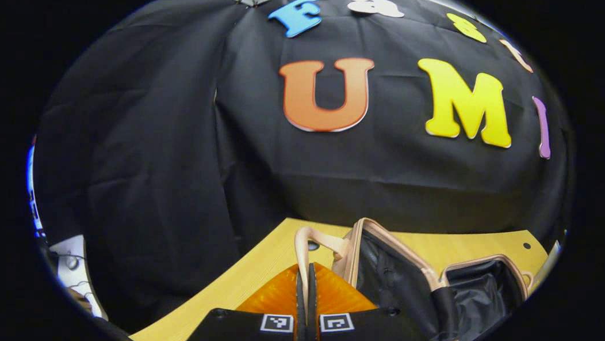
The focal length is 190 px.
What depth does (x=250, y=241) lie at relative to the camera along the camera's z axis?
0.624 metres

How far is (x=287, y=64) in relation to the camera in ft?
1.661

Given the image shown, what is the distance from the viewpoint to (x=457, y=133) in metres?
0.358

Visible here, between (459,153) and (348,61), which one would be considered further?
(348,61)

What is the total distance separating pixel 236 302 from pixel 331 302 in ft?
0.894

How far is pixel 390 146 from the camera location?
44.4 centimetres

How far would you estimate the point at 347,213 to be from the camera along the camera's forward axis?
52.5 centimetres

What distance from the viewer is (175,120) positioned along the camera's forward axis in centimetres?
43.2

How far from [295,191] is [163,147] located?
0.447 metres

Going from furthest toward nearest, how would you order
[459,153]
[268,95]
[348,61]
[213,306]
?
[268,95], [348,61], [459,153], [213,306]

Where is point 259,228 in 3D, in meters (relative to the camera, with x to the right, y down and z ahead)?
(-0.161, 0.240, 0.631)

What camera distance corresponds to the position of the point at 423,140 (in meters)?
0.405

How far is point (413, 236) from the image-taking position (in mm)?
439

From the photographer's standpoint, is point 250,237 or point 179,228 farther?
point 250,237

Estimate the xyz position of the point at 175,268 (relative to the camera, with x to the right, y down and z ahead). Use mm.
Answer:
(-452, 369, 428)

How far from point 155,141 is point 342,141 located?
0.545 metres

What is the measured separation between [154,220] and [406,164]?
75.8 centimetres
